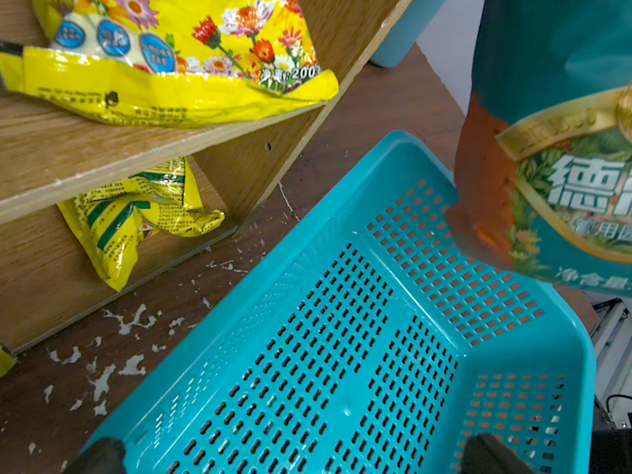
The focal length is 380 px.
The planar move that aligns the end effector with the yellow flowered fertilizer bag located at (165, 1) is 4.2 cm to the left and 9.8 cm up.
Moving straight along its axis, the tool tip reaches the level of the yellow flowered fertilizer bag located at (165, 1) after 9.0 cm.
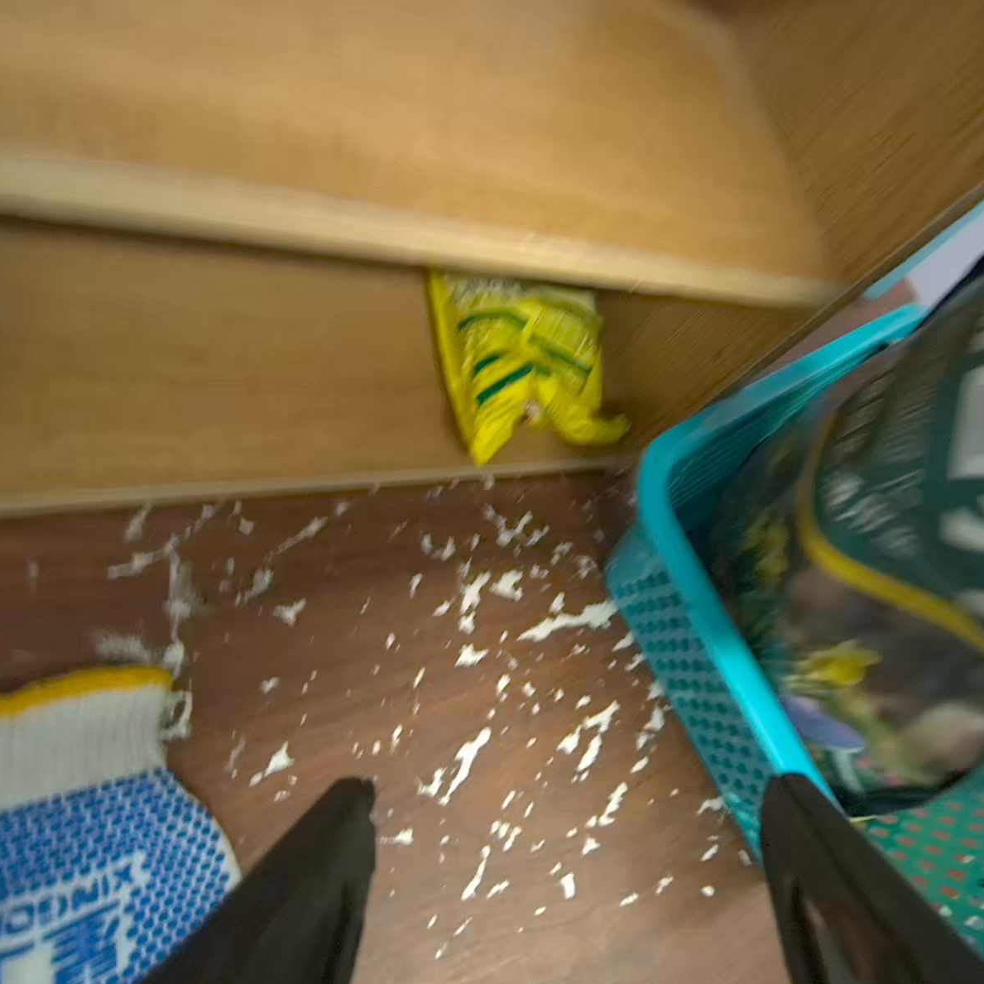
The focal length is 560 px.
The planar move that aligns the end effector with the yellow fertilizer bag located at (516, 333) is 2.1 cm to the left and 2.6 cm up.
Moving straight along its axis, the tool tip reaches the level of the yellow fertilizer bag located at (516, 333) after 22.7 cm.
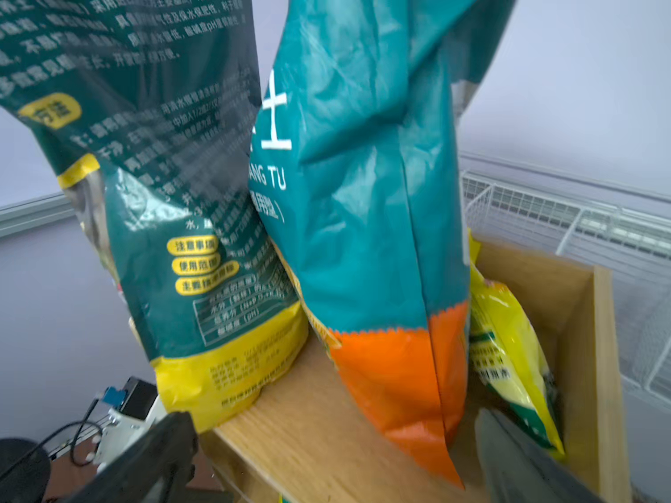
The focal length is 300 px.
Moving straight along its axis, the tool tip reaches the level of the yellow fertilizer bag located at (507, 357) after 9.3 cm.
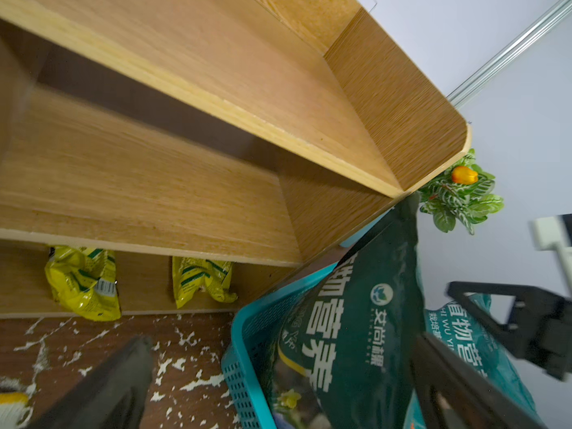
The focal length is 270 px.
Moving straight along its axis, the tool tip reaches the level of the yellow fertilizer bag located at (79, 268) after 16.1 cm.
